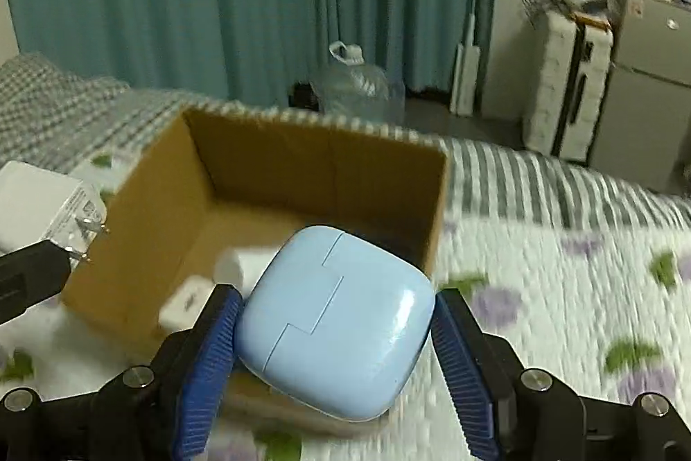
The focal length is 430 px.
In the real world, how wide is the light blue earbud case seen at (x=339, y=322)? Report lengths in inches. -> 1.8 in
Find the distance between the box seen at (x=325, y=170) and the camera. Report lengths in inches. -> 13.5 in
Which one is less deep in the scene, the floral quilt seen at (x=581, y=331) or the light blue earbud case seen at (x=339, y=322)? -> the light blue earbud case
